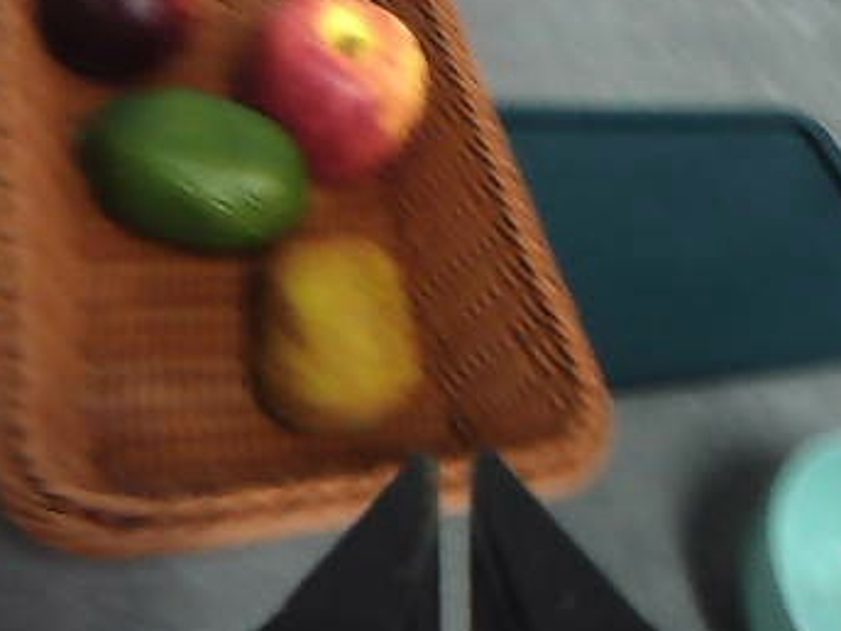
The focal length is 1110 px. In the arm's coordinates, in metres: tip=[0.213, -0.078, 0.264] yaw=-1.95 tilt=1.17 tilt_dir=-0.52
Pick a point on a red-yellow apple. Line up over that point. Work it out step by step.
Red-yellow apple: at (338, 74)
Going straight down, the gripper lands: below the image
Error right in the image: about 0.003 m
Error up in the image: about 0.269 m
Image right, in the arm's axes = (cos(yaw), sin(yaw)) = (cos(-1.95), sin(-1.95)) = (-0.370, -0.929)
Image up, in the arm's axes = (-sin(yaw), cos(yaw)) = (0.929, -0.370)
Move = error right * image right + error up * image up = 0.003 * (-0.370, -0.929) + 0.269 * (0.929, -0.370) = (0.249, -0.102) m
New position = tip + move = (0.213, -0.078) + (0.249, -0.102) = (0.462, -0.180) m
Distance to move = sqrt(0.249^2 + (-0.102)^2) = 0.269 m
Already lined up (within 0.02 m)? 0.269 >= 0.02, so no
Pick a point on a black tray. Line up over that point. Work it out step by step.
Black tray: at (710, 243)
Going straight down, the gripper lands: below the image
Error right in the image: about 0.205 m
Error up in the image: about 0.310 m
Image right, in the arm's axes = (cos(yaw), sin(yaw)) = (cos(-1.95), sin(-1.95)) = (-0.370, -0.929)
Image up, in the arm's axes = (-sin(yaw), cos(yaw)) = (0.929, -0.370)
Move = error right * image right + error up * image up = 0.205 * (-0.370, -0.929) + 0.310 * (0.929, -0.370) = (0.212, -0.305) m
New position = tip + move = (0.213, -0.078) + (0.212, -0.305) = (0.425, -0.383) m
Distance to move = sqrt(0.212^2 + (-0.305)^2) = 0.371 m
Already lined up (within 0.02 m)? 0.371 >= 0.02, so no
